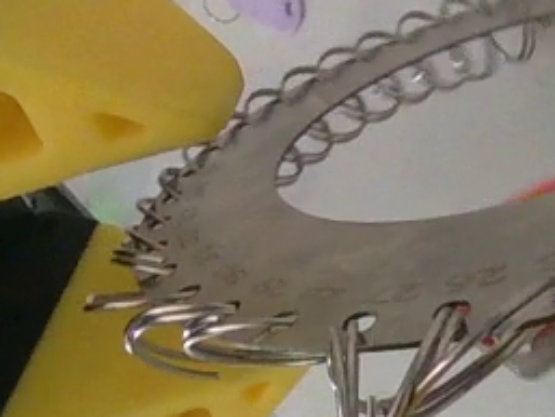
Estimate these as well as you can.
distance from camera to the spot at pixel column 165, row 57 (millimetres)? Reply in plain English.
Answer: From where the picture was taken, the spot at pixel column 165, row 57 is about 111mm away.
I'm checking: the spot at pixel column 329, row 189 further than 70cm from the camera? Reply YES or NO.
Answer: NO
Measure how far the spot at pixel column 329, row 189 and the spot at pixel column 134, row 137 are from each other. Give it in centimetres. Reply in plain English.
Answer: The distance of the spot at pixel column 329, row 189 from the spot at pixel column 134, row 137 is about 20.8cm.
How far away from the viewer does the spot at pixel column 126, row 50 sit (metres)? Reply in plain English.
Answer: Along the camera's viewing axis, the spot at pixel column 126, row 50 is 0.108m out.
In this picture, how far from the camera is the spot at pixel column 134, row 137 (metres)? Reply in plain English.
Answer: The spot at pixel column 134, row 137 is at a depth of 0.109m.
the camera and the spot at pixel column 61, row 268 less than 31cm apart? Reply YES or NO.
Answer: YES
